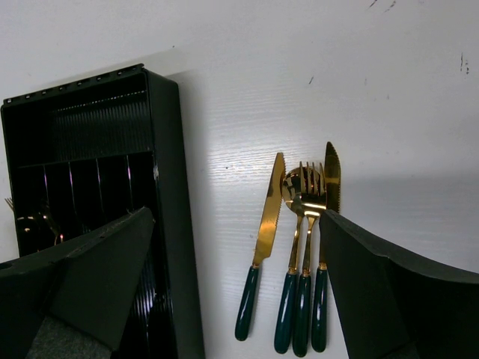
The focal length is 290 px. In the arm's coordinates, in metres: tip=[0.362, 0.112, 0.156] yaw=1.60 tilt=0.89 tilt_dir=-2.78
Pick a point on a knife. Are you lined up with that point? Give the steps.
Knife: pixel (266, 239)
Spot straight below the gripper: (292, 192)
Error right in the picture ~ -0.029 m
Error up in the picture ~ -0.049 m
Picture right, in the arm's axes = (cos(yaw), sin(yaw)) = (cos(1.60), sin(1.60)) = (-0.029, 1.000)
Picture up, in the arm's axes = (-sin(yaw), cos(yaw)) = (-1.000, -0.029)
Move = error right * picture right + error up * picture up = -0.029 * (-0.029, 1.000) + (-0.049) * (-1.000, -0.029) = (0.050, -0.028) m
New position = tip + move = (0.362, 0.112) + (0.050, -0.028) = (0.412, 0.084) m
Length of the move = sqrt(0.050**2 + (-0.028)**2) = 0.057 m
Lined up (within 0.02 m)? 0.057 >= 0.02, so no
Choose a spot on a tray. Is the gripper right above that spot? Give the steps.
Tray: pixel (168, 224)
Spot straight below the gripper: (292, 192)
Error right in the picture ~ -0.112 m
Error up in the picture ~ -0.032 m
Picture right, in the arm's axes = (cos(yaw), sin(yaw)) = (cos(1.60), sin(1.60)) = (-0.029, 1.000)
Picture up, in the arm's axes = (-sin(yaw), cos(yaw)) = (-1.000, -0.029)
Move = error right * picture right + error up * picture up = -0.112 * (-0.029, 1.000) + (-0.032) * (-1.000, -0.029) = (0.035, -0.111) m
New position = tip + move = (0.362, 0.112) + (0.035, -0.111) = (0.397, 0.001) m
Length of the move = sqrt(0.035**2 + (-0.111)**2) = 0.116 m
Lined up (within 0.02 m)? 0.116 >= 0.02, so no
